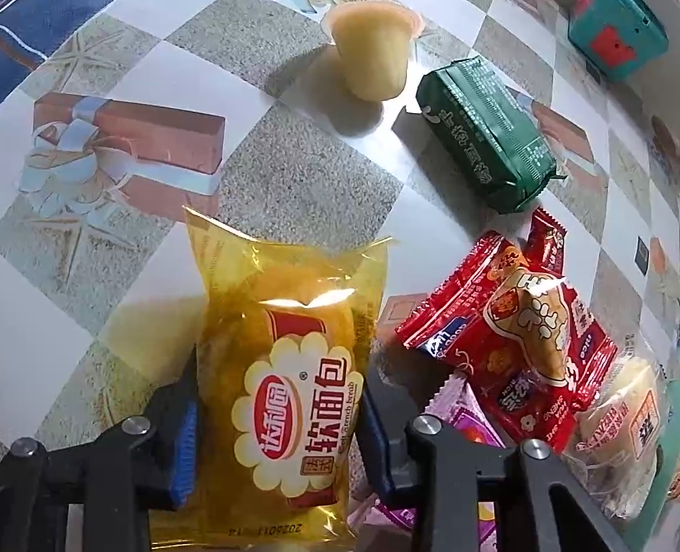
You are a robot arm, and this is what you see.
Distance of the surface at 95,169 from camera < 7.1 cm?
no
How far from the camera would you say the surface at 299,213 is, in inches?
5.7 in
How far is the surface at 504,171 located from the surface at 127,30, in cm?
19.1 cm
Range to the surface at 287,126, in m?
0.151 m
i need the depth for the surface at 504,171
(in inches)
6.0 in
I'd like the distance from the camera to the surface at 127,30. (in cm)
13.7 cm
